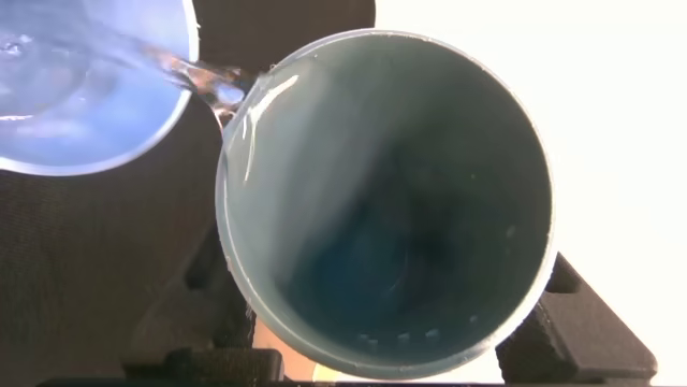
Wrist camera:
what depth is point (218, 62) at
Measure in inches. It's 9.9 in away.
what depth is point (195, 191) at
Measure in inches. It's 10.5 in away.
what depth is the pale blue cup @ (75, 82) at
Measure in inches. It's 5.6 in away.
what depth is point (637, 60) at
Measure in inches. It's 16.0 in away.
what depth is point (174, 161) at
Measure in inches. It's 9.5 in away.
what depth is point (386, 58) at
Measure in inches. It's 3.2 in away.
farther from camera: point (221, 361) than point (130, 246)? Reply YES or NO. NO
